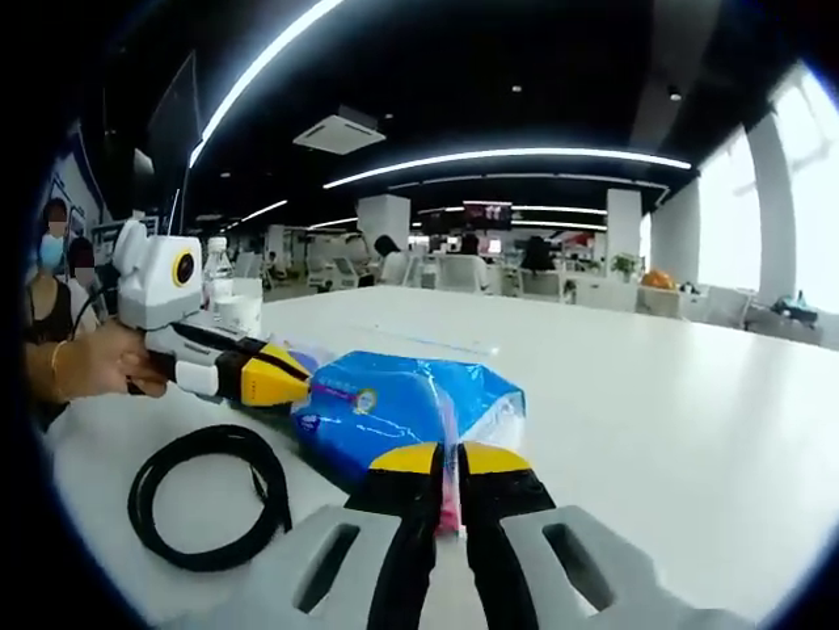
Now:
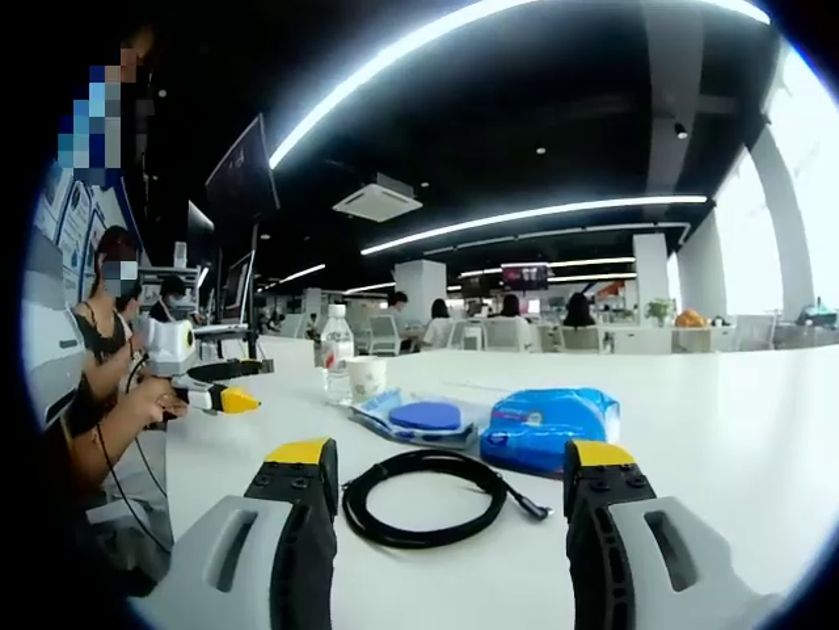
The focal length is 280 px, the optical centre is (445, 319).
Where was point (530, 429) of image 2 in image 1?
[351, 417]
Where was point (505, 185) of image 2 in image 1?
[475, 122]
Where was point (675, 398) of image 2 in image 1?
[632, 377]
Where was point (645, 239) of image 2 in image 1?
[620, 194]
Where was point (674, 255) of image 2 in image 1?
[649, 215]
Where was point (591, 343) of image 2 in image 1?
[551, 289]
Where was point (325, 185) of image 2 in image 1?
[285, 118]
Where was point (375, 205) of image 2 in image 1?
[337, 137]
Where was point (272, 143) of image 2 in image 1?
[226, 79]
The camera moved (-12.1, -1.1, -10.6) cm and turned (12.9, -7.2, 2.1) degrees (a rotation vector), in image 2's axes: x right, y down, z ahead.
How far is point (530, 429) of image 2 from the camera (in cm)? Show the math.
Match in image 1: (351, 417)
Lens distortion: too large to triangulate
Depth ≈ 25.3 cm
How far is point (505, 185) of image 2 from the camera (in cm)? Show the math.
Match in image 1: (475, 122)
Lens distortion: too large to triangulate
Depth ≈ 362.5 cm
